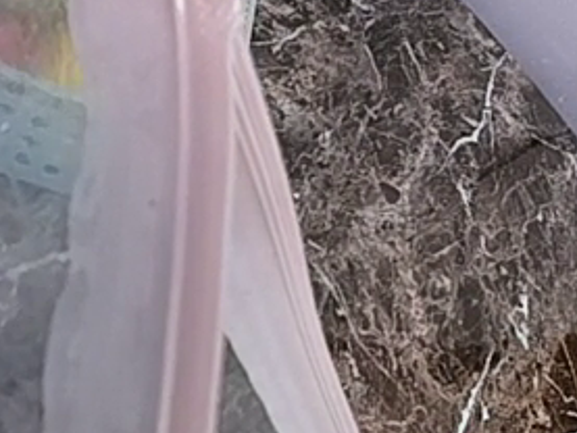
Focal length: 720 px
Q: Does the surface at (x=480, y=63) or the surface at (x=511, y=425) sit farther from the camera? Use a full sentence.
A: Between the surface at (x=480, y=63) and the surface at (x=511, y=425), the object deeper in the scene is the surface at (x=480, y=63).
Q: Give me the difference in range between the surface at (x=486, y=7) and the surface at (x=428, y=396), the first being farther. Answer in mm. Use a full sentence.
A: The surface at (x=486, y=7) is more remote from the camera than the surface at (x=428, y=396) by 311mm.
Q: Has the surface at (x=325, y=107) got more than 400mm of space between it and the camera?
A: Yes.
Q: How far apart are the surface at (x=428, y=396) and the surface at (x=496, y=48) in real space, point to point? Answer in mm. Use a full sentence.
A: The direct distance between the surface at (x=428, y=396) and the surface at (x=496, y=48) works out to 382mm.
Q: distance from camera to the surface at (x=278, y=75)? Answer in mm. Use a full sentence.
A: The camera is separated from the surface at (x=278, y=75) by 459mm.
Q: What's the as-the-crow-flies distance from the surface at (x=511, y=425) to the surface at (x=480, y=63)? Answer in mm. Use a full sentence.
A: Going straight from the surface at (x=511, y=425) to the surface at (x=480, y=63) covers 326mm.
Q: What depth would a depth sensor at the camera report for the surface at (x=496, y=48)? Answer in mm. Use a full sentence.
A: The camera sees the surface at (x=496, y=48) at a depth of 657mm.
